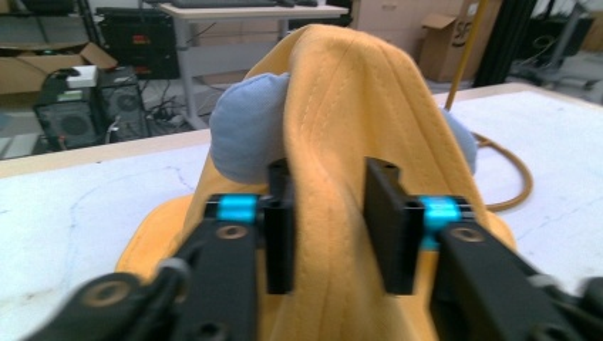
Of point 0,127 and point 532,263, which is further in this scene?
point 0,127

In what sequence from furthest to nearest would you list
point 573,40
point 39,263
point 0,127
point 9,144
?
point 573,40
point 0,127
point 9,144
point 39,263

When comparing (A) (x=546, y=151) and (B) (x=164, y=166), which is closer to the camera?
(B) (x=164, y=166)

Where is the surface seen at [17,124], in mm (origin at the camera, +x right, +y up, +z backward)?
(-1531, 248, -1653)

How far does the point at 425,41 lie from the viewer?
2744 mm

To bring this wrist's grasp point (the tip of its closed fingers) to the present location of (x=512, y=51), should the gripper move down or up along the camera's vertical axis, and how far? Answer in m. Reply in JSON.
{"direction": "up", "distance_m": 0.440}

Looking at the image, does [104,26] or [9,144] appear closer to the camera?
[9,144]

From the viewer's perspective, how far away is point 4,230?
0.185 meters

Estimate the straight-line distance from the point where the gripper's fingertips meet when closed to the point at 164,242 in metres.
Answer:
0.088

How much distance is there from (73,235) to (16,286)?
3.6 centimetres

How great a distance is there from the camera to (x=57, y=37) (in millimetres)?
2264

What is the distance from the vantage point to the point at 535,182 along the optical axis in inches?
10.27

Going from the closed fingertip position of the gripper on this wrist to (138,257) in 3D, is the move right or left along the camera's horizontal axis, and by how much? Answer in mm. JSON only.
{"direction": "left", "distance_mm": 83}

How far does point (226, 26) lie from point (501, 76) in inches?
68.66

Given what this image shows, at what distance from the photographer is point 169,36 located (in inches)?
89.31

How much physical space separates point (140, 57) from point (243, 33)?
82.1cm

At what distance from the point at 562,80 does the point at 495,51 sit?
2.528 metres

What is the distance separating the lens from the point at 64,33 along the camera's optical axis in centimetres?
226.4

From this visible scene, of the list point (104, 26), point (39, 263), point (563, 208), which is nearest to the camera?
point (39, 263)

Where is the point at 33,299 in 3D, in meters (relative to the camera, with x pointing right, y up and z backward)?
(-0.131, -0.063, -0.149)

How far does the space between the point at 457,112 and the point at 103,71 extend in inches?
62.35

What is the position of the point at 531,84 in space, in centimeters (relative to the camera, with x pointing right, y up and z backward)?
(218.1, 81.7, -291.3)

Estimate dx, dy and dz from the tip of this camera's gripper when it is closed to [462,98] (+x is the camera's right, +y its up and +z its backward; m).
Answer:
(0.232, 0.115, -0.348)

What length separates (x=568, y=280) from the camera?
175mm

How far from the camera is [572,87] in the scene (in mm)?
2843

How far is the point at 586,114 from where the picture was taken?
1.347 feet

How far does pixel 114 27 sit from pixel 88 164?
2463mm
